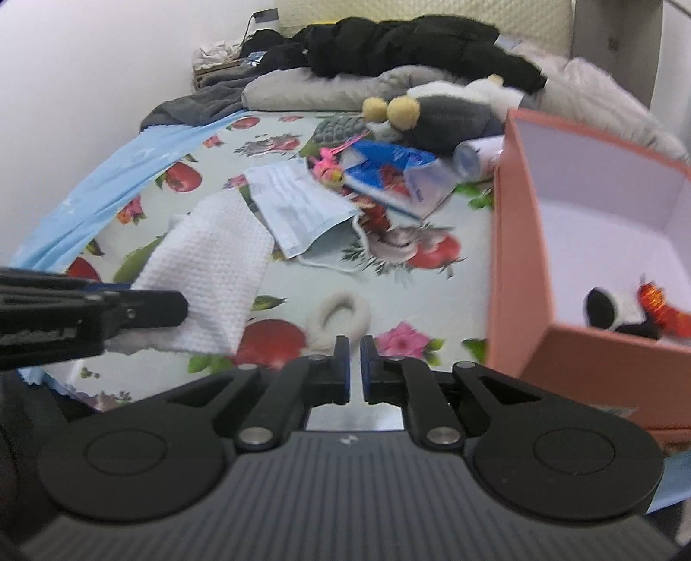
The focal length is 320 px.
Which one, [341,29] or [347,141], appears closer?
[347,141]

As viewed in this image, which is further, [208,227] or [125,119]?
[125,119]

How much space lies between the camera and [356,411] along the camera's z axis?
210 mm

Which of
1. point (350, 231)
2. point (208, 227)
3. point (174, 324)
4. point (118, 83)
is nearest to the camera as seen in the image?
point (174, 324)

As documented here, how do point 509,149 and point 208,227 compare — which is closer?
point 208,227

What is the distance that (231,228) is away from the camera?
0.668 ft

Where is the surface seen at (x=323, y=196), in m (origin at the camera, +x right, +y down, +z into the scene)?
(-0.029, -0.081, 0.348)

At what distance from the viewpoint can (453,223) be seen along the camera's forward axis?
0.359 meters

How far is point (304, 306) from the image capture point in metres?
0.284

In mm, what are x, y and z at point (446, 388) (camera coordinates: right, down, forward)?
(30, 37, 93)

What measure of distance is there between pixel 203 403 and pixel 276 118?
68.5 cm

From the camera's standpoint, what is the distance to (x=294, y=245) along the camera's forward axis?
32.8 centimetres

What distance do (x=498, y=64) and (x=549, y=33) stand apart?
1523 mm

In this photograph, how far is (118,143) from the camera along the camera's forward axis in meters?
1.184

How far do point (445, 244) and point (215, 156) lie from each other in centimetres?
43.6

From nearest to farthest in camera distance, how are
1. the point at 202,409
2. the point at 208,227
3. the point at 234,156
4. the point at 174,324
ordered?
the point at 202,409 → the point at 174,324 → the point at 208,227 → the point at 234,156

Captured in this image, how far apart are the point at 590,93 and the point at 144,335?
1.113 m

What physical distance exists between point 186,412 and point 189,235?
0.130 m

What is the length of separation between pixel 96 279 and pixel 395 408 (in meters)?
0.342

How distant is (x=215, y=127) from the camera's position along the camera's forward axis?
0.672m

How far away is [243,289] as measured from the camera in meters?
0.198

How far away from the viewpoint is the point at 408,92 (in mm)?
475

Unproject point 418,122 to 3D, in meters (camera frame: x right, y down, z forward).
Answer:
(0.095, -0.204, 0.408)
